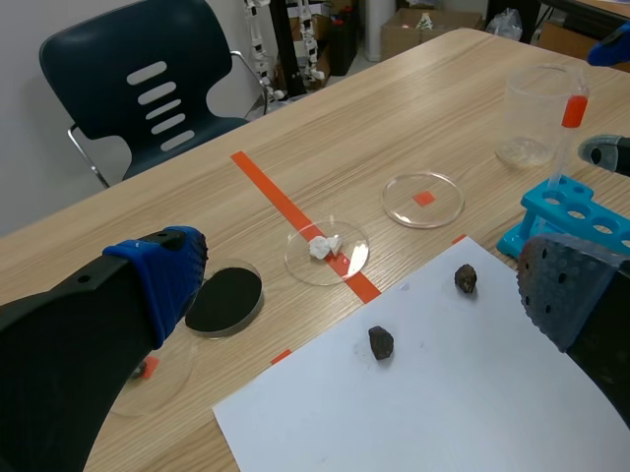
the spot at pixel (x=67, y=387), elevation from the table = 25.5 centimeters
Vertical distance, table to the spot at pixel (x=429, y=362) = 0.0 centimeters
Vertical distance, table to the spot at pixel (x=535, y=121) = 6.0 centimeters
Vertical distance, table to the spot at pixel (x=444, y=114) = 0.0 centimeters
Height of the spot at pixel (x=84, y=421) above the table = 24.7 centimeters
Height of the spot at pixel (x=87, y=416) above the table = 24.7 centimeters
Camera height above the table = 31.7 centimeters
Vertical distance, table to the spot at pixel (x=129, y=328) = 24.7 centimeters
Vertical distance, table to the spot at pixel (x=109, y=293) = 25.8 centimeters
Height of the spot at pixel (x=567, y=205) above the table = 7.2 centimeters
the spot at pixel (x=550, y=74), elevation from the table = 8.5 centimeters
